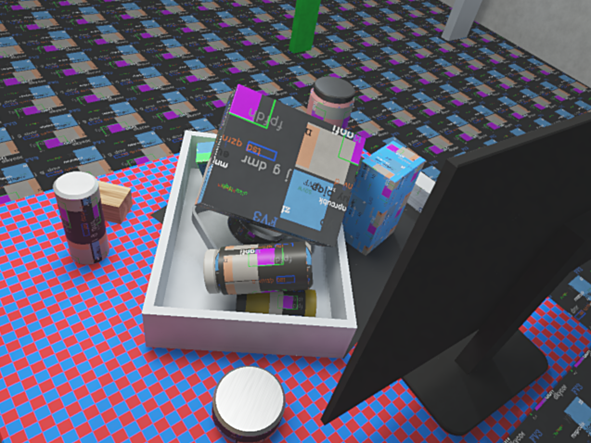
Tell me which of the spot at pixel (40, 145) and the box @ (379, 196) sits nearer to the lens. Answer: The box @ (379, 196)
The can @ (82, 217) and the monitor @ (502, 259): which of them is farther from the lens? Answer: The can
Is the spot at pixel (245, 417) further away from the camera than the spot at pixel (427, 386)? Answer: No
